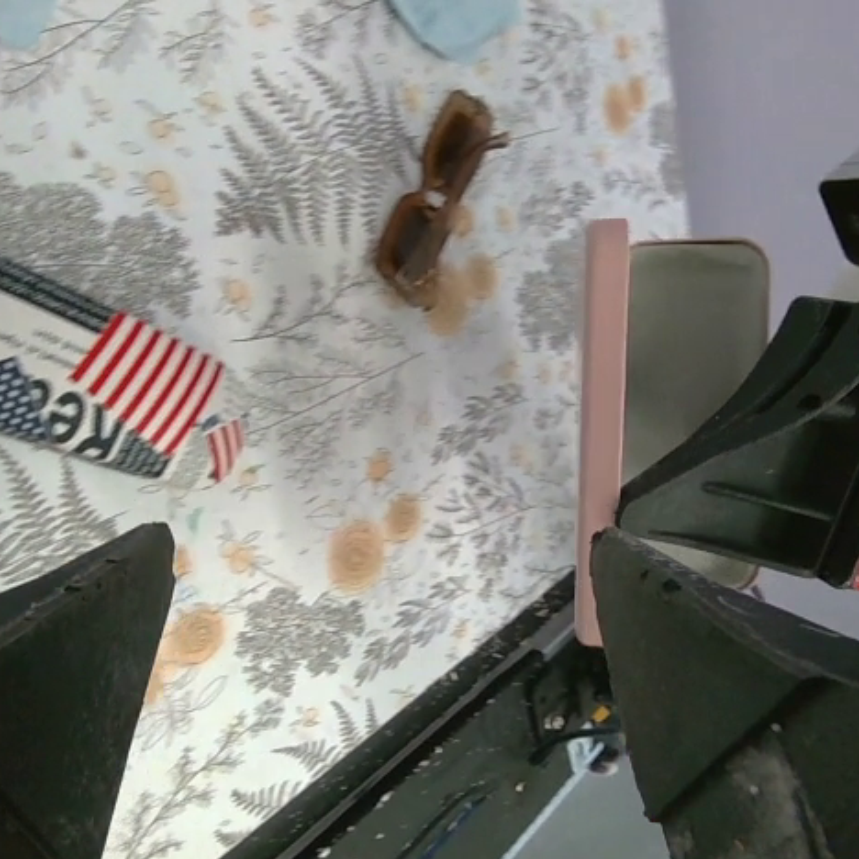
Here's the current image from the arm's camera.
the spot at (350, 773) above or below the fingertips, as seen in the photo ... Below
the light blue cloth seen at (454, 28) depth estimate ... 44.6 centimetres
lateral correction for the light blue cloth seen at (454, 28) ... Right: 4.2 centimetres
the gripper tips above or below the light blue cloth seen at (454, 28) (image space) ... Below
